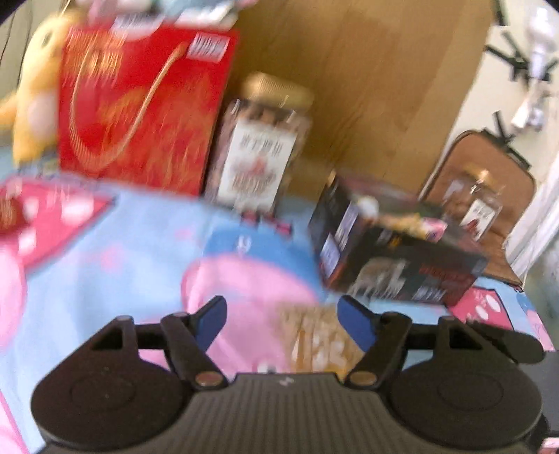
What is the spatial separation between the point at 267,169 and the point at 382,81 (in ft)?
0.824

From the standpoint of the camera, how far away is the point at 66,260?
157mm

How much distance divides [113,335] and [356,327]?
10.8 cm

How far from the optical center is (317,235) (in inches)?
11.24

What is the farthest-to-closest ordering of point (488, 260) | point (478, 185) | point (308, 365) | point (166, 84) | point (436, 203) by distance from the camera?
point (436, 203)
point (478, 185)
point (488, 260)
point (166, 84)
point (308, 365)

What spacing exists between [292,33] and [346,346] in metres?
0.389

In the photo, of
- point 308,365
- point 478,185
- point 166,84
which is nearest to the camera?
point 308,365

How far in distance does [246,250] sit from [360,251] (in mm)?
107

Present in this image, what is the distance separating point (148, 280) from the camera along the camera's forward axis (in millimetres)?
180

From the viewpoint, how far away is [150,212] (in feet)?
0.797

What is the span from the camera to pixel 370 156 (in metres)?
0.415

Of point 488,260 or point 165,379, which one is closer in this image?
point 165,379

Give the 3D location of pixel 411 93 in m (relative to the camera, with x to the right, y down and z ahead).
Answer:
(0.206, -0.239, 0.340)

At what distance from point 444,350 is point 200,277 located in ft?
0.599

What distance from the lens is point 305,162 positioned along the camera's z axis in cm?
41.5

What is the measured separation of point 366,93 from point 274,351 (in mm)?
376

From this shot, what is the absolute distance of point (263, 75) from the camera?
323 mm

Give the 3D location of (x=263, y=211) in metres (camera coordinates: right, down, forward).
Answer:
(-0.026, -0.032, 0.299)

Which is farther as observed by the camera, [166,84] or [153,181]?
[153,181]

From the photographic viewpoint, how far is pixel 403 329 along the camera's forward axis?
0.285ft

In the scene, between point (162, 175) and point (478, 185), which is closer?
point (162, 175)

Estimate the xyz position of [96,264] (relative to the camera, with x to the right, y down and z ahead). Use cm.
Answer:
(-15.4, 2.0, 17.0)

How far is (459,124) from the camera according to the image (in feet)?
1.212
